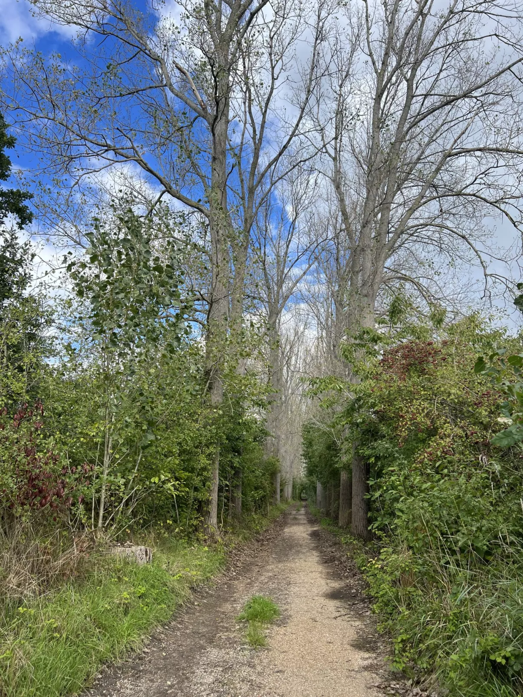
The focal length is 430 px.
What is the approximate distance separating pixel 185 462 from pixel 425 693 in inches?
216

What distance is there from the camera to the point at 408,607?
14.4 feet

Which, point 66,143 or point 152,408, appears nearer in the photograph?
point 152,408

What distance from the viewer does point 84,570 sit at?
14.9 ft

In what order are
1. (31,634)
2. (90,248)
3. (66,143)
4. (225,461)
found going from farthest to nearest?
(225,461) > (66,143) > (90,248) > (31,634)

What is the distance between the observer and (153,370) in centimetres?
564

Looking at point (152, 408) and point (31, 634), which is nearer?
point (31, 634)

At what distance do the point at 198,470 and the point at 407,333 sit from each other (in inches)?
199

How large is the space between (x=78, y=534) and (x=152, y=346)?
2372 mm

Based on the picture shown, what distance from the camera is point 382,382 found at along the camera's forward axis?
6891 millimetres

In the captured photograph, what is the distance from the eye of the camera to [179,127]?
9492 mm

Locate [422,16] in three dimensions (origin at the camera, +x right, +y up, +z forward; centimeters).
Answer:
(418, 862, 1118)

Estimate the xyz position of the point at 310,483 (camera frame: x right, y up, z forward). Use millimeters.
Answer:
(3895, -10704, 34219)

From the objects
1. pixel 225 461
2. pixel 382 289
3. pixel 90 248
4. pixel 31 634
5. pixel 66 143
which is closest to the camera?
pixel 31 634

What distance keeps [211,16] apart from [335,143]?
5102mm

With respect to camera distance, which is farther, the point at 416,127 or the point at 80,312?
the point at 416,127

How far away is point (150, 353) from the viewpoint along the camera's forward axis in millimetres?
5750

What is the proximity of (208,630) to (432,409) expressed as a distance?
3842 millimetres

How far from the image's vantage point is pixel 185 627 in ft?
16.2

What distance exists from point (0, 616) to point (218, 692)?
6.09ft

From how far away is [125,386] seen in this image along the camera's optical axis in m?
5.54

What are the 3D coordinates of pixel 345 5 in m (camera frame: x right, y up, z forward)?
(2.15, 8.78, 11.04)

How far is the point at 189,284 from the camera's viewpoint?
27.0ft
